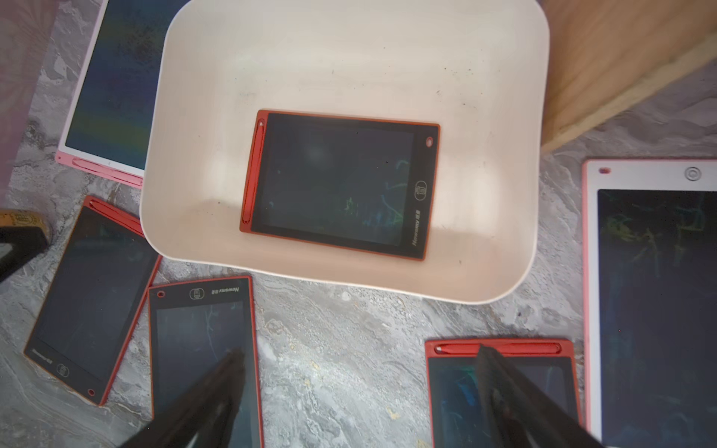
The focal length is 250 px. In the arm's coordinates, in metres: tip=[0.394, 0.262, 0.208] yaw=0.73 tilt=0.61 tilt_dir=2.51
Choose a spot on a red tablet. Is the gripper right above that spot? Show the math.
Red tablet: pixel (108, 266)
Spot straight below the gripper: (383, 291)
Error right in the picture ≈ -0.368 m
Error up in the picture ≈ 0.018 m
Picture right, in the arm's axes = (cos(yaw), sin(yaw)) = (cos(0.73), sin(0.73)) = (0.745, 0.667)
Picture up, in the arm's axes = (-sin(yaw), cos(yaw)) = (-0.667, 0.745)
Move = error right * picture right + error up * picture up = -0.368 * (0.745, 0.667) + 0.018 * (-0.667, 0.745) = (-0.286, -0.232) m
Goal = tip + move = (0.394, 0.262) + (-0.286, -0.232) = (0.108, 0.030) m
Distance to move = sqrt((-0.286)^2 + (-0.232)^2) = 0.368 m
Lined up (within 0.02 m)? 0.368 >= 0.02, so no
